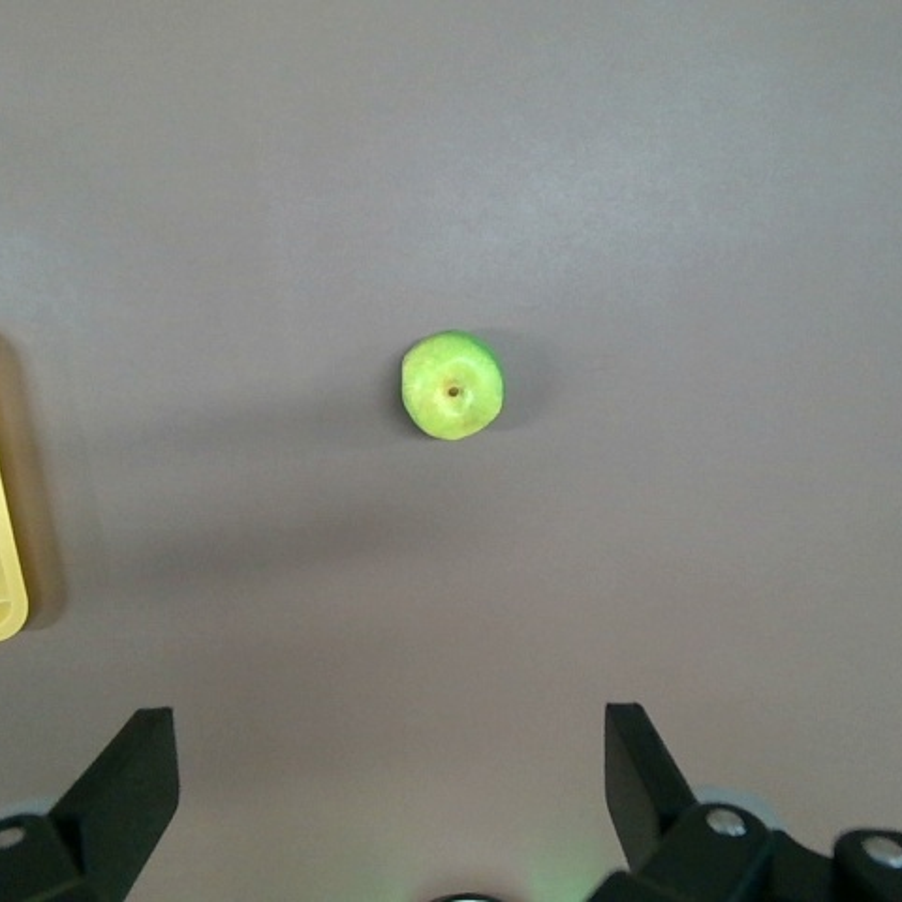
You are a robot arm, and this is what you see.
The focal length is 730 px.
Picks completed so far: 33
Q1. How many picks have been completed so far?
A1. 33 picks have been completed so far.

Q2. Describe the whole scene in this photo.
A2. A round green fruit that looks like an apple sits on a plain grey surface near the middle of the view. Part of a yellow object shows at the left edge. Black gripper fingers reach in from the bottom corners.

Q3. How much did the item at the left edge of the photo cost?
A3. The photo can't show what it cost.

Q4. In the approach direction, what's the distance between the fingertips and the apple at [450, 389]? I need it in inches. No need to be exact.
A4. 14 inches

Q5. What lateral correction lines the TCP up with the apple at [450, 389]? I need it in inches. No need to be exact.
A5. 1 inch right

